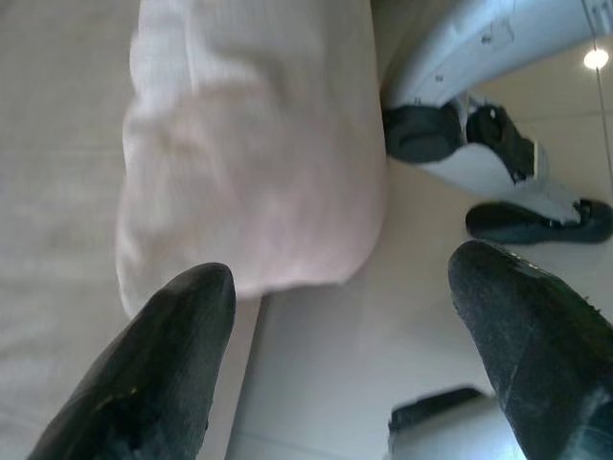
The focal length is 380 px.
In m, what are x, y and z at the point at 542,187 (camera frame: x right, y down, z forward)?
(0.299, -0.061, 0.489)

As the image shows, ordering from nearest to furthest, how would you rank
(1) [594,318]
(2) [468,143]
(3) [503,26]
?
(1) [594,318] < (3) [503,26] < (2) [468,143]

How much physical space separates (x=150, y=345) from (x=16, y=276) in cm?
44.4

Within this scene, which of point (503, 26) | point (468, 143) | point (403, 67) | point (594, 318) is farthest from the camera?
point (468, 143)

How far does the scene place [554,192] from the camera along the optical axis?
0.520 metres

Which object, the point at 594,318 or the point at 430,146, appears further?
the point at 430,146

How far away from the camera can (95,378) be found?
6.1 cm

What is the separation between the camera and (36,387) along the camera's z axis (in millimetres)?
341

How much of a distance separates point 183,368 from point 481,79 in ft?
1.101

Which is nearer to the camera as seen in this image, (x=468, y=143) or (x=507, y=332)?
(x=507, y=332)

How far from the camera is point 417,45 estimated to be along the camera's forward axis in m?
0.315

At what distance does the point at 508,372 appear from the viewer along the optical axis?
78 mm

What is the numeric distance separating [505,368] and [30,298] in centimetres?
44.6

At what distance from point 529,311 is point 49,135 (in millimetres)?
586

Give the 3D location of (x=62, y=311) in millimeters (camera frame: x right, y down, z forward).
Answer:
(-232, 72, 366)

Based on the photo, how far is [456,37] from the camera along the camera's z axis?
0.927 feet

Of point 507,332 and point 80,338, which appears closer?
point 507,332

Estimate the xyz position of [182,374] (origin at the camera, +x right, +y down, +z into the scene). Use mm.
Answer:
(-21, 24, 66)

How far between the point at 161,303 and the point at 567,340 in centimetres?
7.2

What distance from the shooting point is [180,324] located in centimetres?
7.1

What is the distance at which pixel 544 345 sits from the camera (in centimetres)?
6.6

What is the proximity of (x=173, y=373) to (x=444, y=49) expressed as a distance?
0.310m

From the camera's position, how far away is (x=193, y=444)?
2.97 inches
